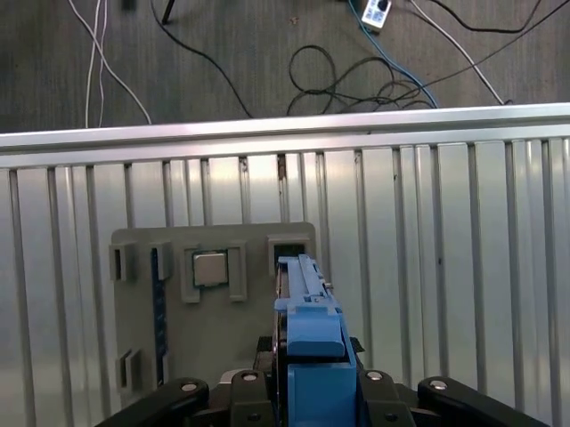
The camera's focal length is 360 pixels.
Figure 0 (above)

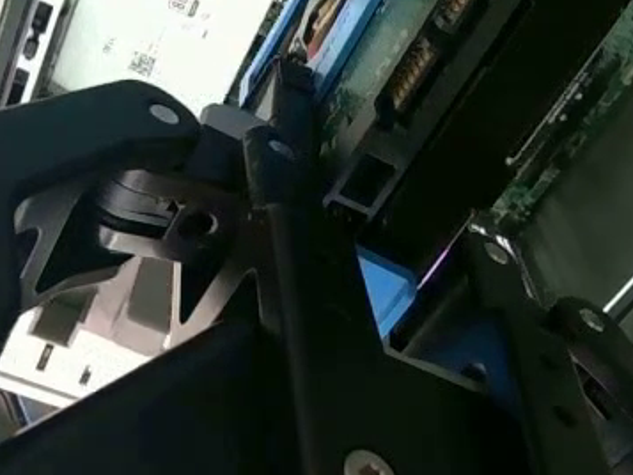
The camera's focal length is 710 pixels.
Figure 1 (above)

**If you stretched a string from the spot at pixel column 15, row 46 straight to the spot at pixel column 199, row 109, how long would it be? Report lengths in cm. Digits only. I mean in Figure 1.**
8

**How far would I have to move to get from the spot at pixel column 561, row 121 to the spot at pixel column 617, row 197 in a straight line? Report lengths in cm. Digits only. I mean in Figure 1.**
8

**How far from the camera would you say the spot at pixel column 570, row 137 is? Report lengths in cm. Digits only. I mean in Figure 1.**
49

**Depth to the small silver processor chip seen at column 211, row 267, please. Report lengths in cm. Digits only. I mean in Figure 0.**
35

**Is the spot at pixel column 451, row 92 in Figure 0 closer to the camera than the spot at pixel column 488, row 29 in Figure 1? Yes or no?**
No

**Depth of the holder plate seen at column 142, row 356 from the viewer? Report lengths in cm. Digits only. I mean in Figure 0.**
36

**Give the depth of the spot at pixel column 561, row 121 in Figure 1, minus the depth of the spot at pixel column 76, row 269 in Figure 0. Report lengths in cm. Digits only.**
12

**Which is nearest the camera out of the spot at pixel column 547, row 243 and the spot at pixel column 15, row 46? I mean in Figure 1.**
spot at pixel column 15, row 46

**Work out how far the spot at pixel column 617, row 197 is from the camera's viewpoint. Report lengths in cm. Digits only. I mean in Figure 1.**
43

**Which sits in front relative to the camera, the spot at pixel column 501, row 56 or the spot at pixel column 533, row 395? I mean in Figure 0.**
spot at pixel column 533, row 395

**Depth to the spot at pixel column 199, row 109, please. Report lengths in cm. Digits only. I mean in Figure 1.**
32

